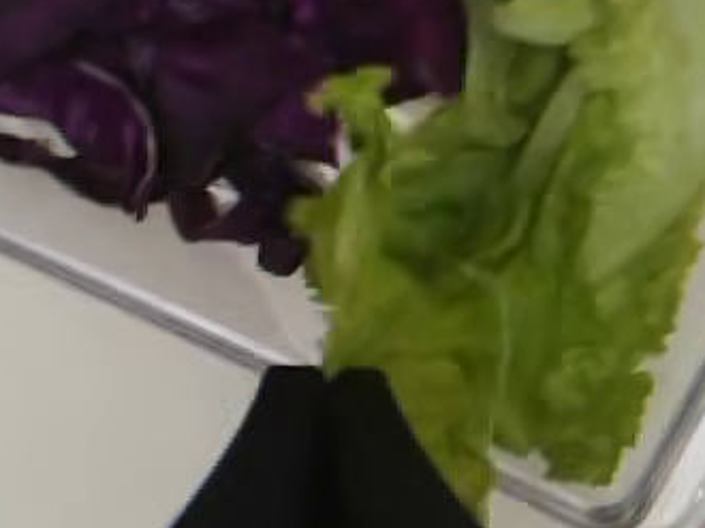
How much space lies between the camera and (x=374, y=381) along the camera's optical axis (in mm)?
114

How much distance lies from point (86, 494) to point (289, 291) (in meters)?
0.078

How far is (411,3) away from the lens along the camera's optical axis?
0.669 ft

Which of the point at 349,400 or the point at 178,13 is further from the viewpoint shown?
the point at 178,13

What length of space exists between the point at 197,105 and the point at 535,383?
0.302 ft

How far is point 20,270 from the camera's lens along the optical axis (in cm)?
25.9

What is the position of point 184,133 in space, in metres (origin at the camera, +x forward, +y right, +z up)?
(0.227, -0.037, 0.029)

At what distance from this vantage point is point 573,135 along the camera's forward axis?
0.673ft

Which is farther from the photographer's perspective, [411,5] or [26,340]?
[26,340]

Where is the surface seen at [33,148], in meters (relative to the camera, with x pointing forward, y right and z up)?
(0.238, -0.074, 0.027)

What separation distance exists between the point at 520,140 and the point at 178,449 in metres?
0.119

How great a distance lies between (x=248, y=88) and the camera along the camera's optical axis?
0.731 ft

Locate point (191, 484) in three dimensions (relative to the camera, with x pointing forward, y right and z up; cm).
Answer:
(27.0, -4.1, -5.5)

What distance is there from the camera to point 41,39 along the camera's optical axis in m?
0.216

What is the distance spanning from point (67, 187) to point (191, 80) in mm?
37

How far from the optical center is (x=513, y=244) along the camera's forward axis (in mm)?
210

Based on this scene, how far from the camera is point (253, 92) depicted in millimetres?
223

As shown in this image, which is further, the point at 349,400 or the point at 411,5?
the point at 411,5

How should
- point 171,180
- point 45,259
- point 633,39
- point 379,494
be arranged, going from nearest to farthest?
point 379,494 → point 633,39 → point 171,180 → point 45,259

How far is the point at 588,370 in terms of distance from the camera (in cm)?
20.9

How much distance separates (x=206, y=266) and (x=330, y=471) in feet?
0.507

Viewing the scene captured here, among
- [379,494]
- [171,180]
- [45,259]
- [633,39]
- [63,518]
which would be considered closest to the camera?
[379,494]

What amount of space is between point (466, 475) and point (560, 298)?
7.7 cm
